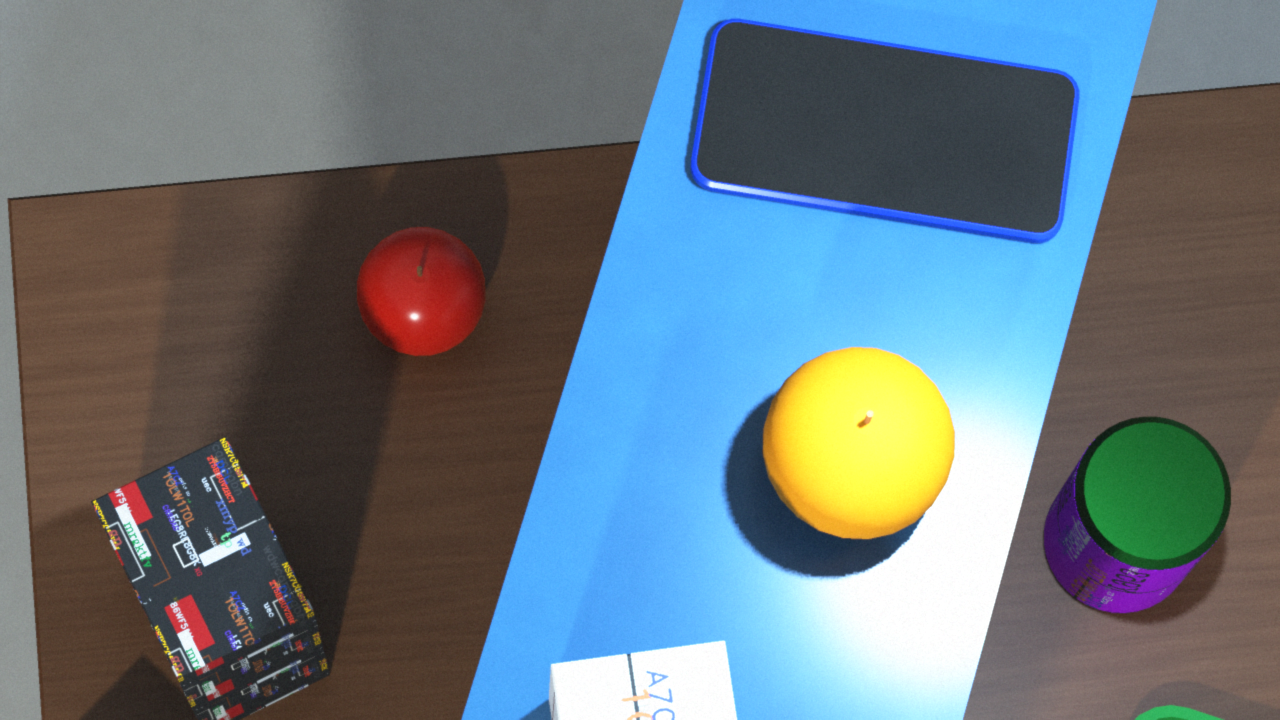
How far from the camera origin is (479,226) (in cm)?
183.9

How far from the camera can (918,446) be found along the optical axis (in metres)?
1.33

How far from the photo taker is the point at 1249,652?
179.5 centimetres

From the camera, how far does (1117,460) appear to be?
5.593ft

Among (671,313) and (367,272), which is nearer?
(671,313)

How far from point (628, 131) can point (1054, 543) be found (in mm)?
1080

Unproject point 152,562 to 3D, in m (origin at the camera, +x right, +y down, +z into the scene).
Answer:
(-0.218, 0.091, 1.627)

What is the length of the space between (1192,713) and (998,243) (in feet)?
1.44

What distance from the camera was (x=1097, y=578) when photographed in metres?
1.74

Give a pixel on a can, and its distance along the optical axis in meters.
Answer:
(1136, 514), 1.698 meters

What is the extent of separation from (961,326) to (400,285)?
17.21 inches

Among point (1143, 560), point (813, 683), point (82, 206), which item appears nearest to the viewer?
point (813, 683)

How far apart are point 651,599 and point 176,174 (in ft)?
4.81

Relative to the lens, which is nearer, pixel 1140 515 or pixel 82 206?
pixel 1140 515

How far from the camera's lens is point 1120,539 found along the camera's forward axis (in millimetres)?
1695

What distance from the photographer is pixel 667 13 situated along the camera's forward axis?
9.265ft

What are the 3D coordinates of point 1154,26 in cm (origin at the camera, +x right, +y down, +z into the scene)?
(40.1, -26.0, 283.6)

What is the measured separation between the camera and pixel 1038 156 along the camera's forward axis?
1.42 metres
